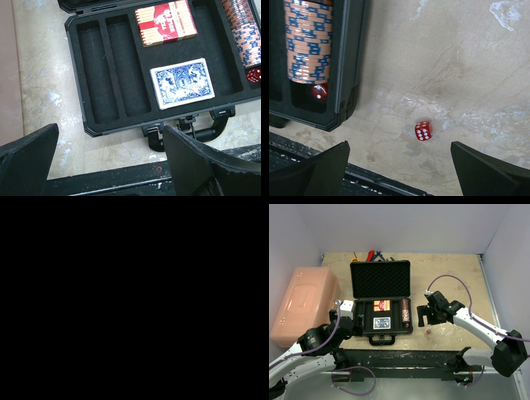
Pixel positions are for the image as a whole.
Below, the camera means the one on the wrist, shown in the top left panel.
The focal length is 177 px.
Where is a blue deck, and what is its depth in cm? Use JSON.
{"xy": [182, 83], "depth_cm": 27.9}
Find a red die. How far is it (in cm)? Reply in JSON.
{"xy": [255, 74], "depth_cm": 29.7}
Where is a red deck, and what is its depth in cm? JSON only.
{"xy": [166, 22], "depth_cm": 29.1}
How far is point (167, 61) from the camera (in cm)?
29.0
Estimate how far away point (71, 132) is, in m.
0.329
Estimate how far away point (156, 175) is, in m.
0.321
